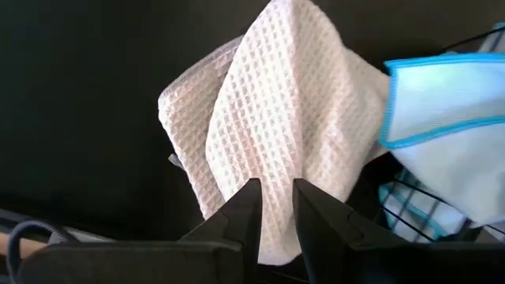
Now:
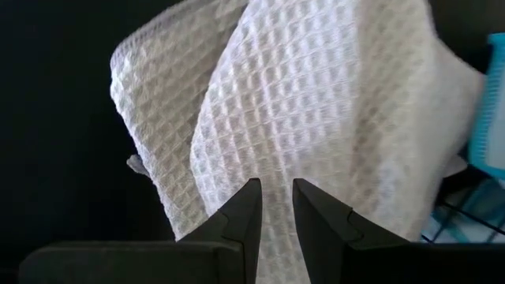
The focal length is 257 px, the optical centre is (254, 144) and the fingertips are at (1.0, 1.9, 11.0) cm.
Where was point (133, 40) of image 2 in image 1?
[170, 88]
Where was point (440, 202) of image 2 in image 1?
[389, 178]
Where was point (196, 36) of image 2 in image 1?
[204, 81]
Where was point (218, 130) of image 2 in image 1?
[220, 134]
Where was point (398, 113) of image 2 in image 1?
[330, 115]
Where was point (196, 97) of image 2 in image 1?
[207, 116]
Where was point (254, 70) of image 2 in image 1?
[238, 98]
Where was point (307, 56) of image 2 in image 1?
[267, 87]
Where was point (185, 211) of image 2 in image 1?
[205, 188]
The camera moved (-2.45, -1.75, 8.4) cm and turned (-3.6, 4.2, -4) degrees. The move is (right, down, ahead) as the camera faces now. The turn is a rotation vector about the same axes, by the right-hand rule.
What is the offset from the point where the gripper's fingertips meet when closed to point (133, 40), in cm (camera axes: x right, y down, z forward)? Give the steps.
Match in image 1: (170, 88)
Lens distortion: small
Without the rotation = (170, 88) rotated by (3.6, -4.2, 4) degrees = (152, 62)
Disparity in y = 62 - 40 = 22 px
Pixels from centre = 62 - 144 = -82 px
Depth = (focal length * move down - pixels from centre * move ahead) / disparity = (257 * (-1.75) - (-82) * 8.4) / 22 = (-449.75 - (-688.8)) / 22 = 239.05 / 22 = 10.9 cm
Right of the camera = (x - centre x) * depth / focal length = (133 - 254) * 10.9 / 257 = -5.1 cm
Down from the camera = (y - centre y) * depth / focal length = (40 - 144) * 10.9 / 257 = -4.4 cm
From the fingertips = (right, down, depth) - fingertips = (-5.1, -4.4, 10.9) - (1.0, 1.9, 11.0) = (-6.1, -6.3, -0.1) cm
Between the fingers? no
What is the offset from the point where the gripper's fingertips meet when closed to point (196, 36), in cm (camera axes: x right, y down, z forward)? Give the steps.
Match in image 1: (204, 81)
Lens distortion: small
Without the rotation = (204, 81) rotated by (3.6, -4.2, 4) degrees = (188, 58)
Disparity in y = 58 - 36 = 22 px
Pixels from centre = 58 - 144 = -86 px
Depth = (focal length * move down - pixels from centre * move ahead) / disparity = (257 * (-1.75) - (-86) * 8.4) / 22 = (-449.75 - (-722.4)) / 22 = 272.65 / 22 = 12.4 cm
Right of the camera = (x - centre x) * depth / focal length = (196 - 254) * 12.4 / 257 = -2.8 cm
Down from the camera = (y - centre y) * depth / focal length = (36 - 144) * 12.4 / 257 = -5.2 cm
From the fingertips = (right, down, depth) - fingertips = (-2.8, -5.2, 12.4) - (1.0, 1.9, 11.0) = (-3.8, -7.1, 1.4) cm
Between the fingers? no
